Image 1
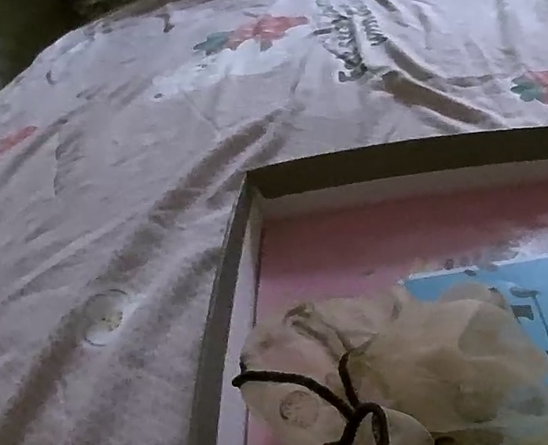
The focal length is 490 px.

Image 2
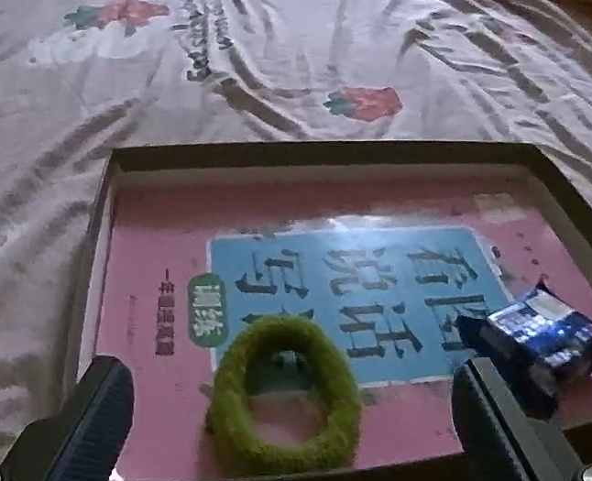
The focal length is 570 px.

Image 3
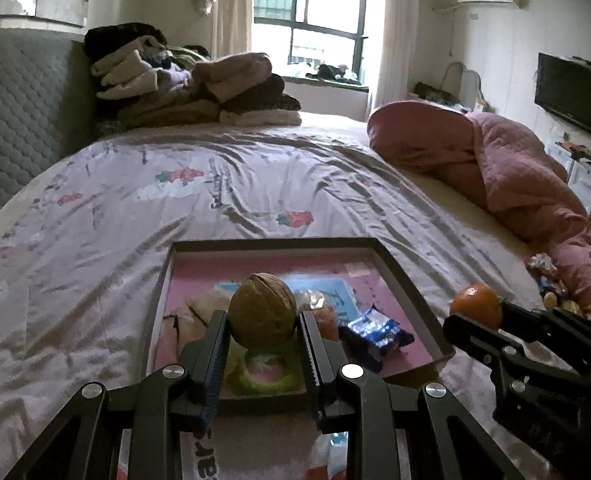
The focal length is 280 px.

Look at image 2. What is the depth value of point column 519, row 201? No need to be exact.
38 cm from the camera.
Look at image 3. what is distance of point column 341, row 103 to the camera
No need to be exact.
I'd say 273 cm.
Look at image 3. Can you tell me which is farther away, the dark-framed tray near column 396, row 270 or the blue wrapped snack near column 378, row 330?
That would be the dark-framed tray.
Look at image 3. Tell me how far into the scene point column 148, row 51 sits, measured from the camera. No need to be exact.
Somewhere near 95 cm.
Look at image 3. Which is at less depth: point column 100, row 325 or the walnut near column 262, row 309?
I'd say the walnut near column 262, row 309.
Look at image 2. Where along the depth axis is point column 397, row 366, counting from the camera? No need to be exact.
Looks like 27 cm.
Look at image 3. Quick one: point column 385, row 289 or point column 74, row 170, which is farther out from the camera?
It's point column 74, row 170.
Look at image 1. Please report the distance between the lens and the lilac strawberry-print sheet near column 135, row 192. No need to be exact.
Roughly 29 cm.
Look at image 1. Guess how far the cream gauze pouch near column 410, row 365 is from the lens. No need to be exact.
It's about 9 cm away.
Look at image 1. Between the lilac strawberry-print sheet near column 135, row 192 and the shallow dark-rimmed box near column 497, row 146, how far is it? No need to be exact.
About 20 cm.
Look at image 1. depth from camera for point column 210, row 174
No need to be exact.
The camera is 28 cm from point column 210, row 174.
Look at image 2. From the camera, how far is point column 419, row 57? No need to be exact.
Its depth is about 54 cm.
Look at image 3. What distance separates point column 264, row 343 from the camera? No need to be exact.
Around 11 cm.
